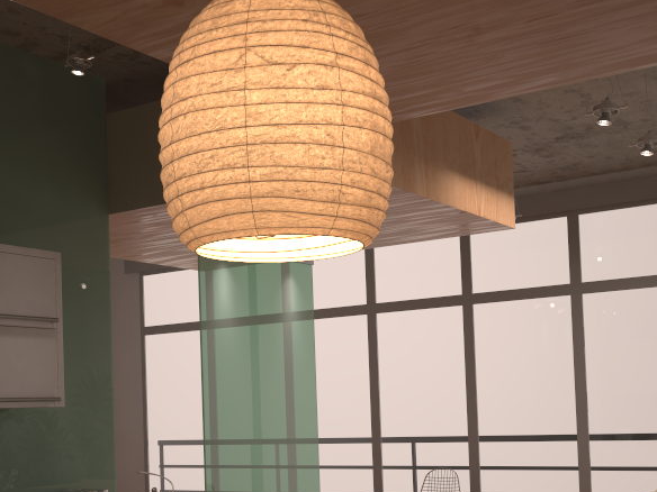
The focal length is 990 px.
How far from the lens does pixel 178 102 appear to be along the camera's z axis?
1662 mm

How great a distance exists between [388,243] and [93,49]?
8.37 ft

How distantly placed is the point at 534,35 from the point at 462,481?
6065 millimetres

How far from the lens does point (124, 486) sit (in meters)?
11.2

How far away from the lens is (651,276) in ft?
27.4

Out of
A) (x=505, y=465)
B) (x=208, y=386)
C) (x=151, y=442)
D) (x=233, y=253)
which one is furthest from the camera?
(x=151, y=442)

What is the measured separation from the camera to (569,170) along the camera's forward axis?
848 cm

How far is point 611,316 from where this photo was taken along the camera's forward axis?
27.8 feet

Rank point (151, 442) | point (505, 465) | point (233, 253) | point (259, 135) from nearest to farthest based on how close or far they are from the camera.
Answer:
point (259, 135) → point (233, 253) → point (505, 465) → point (151, 442)

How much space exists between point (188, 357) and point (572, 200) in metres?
4.55

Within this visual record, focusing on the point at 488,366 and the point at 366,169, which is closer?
the point at 366,169

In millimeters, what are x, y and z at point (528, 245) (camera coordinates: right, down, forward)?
(1776, 5, 8967)

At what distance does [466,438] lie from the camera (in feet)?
29.7

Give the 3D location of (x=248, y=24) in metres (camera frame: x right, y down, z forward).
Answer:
(-0.13, -0.35, 1.64)

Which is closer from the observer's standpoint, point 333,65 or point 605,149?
point 333,65

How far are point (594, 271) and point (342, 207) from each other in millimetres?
7344

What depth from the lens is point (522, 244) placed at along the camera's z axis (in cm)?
899

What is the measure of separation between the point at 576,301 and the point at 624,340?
54 cm

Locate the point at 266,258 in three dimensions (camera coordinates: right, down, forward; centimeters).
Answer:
(-12, 3, 192)

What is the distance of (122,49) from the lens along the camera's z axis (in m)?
5.35

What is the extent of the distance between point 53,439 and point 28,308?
0.87 meters

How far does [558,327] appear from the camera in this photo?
8712 mm
